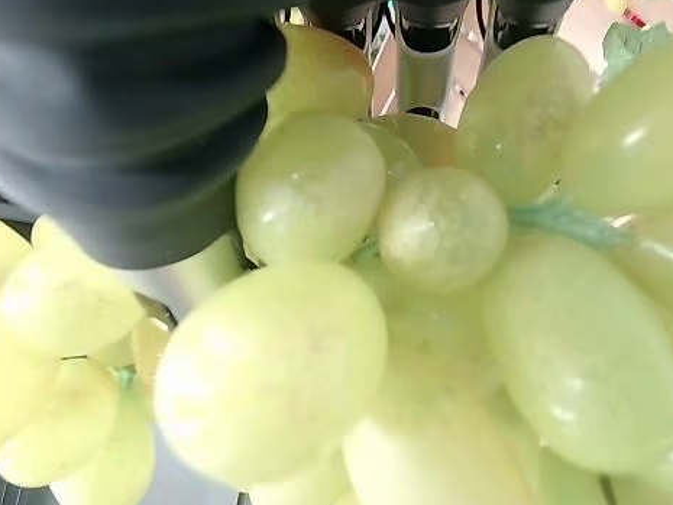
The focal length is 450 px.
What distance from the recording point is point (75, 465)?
4.07 inches

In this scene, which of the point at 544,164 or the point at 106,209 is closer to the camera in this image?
the point at 106,209

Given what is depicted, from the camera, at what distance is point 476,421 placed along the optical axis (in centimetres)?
7.1

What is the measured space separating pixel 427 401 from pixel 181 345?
38mm

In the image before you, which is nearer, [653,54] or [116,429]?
[653,54]

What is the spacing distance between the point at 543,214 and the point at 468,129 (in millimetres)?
23

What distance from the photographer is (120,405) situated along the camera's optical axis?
0.361 feet

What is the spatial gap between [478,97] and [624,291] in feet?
0.152

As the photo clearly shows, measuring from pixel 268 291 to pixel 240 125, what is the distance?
0.077 feet

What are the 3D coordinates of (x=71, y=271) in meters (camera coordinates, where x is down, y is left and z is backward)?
(0.004, 0.050, -0.088)

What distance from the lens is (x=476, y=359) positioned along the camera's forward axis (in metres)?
0.080

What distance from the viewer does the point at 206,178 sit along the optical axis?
6.1 cm

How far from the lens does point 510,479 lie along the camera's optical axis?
0.068 meters

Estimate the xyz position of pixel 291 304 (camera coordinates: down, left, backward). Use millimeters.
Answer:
(7, 6, -65)

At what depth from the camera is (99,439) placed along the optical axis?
106mm

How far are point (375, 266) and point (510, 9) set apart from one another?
6.4 cm

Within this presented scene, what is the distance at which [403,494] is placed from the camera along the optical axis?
69mm

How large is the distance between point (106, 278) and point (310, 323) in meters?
0.047

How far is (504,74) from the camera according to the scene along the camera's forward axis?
0.290ft

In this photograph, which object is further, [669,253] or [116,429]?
[116,429]

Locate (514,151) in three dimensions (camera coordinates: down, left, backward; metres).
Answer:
(-0.019, -0.034, -0.086)
